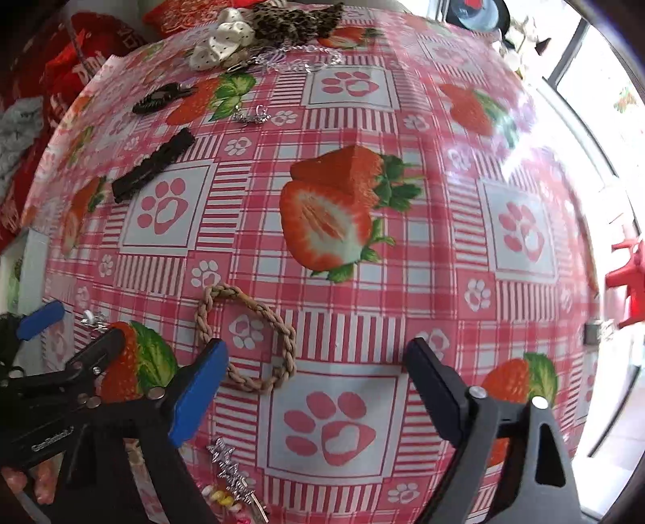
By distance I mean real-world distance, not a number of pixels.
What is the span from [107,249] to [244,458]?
17.7 centimetres

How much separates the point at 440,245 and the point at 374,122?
9.8cm

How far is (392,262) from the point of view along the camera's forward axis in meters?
0.126

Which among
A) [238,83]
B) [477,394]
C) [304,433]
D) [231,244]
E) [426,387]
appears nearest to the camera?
[477,394]

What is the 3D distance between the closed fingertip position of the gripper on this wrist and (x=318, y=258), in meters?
0.045

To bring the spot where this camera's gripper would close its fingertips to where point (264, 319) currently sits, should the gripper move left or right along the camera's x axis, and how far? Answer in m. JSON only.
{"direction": "left", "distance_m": 0.027}

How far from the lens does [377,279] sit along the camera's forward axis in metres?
0.125

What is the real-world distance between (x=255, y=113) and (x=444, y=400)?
210 millimetres

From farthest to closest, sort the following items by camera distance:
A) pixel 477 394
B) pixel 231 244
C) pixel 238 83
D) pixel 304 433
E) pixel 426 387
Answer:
pixel 238 83, pixel 231 244, pixel 304 433, pixel 426 387, pixel 477 394

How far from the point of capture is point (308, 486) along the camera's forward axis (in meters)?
0.102

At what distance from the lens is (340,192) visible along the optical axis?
13.7 centimetres

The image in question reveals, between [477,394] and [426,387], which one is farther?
[426,387]

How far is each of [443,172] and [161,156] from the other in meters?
0.204

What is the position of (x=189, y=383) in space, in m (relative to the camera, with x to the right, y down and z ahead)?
(-0.045, 0.039, 0.074)

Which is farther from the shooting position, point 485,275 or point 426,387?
point 485,275

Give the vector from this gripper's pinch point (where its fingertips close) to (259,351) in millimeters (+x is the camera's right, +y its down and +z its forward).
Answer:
(-30, 3, -8)

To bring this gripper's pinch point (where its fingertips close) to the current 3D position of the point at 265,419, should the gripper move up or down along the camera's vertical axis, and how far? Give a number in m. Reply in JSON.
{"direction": "down", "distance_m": 0.039}

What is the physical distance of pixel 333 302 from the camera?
0.124 m

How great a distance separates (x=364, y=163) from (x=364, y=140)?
2.0 centimetres

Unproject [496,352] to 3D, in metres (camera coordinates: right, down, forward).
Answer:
(0.105, 0.045, 0.111)

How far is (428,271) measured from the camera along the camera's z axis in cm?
12.4

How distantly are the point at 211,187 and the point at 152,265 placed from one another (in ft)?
0.211

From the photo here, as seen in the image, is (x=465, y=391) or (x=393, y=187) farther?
(x=393, y=187)

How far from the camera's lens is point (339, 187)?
5.42 inches

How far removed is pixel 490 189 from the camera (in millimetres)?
133

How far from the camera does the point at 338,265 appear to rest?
128 mm

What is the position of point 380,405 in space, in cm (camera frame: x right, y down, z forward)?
(3.3, 6.6, 11.1)
